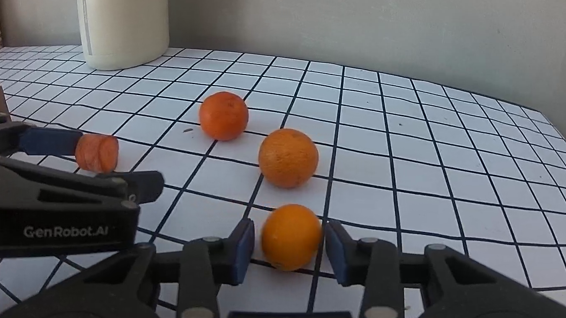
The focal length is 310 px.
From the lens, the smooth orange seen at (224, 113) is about 0.234 metres away.
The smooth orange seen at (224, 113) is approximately 0.040 metres in width.
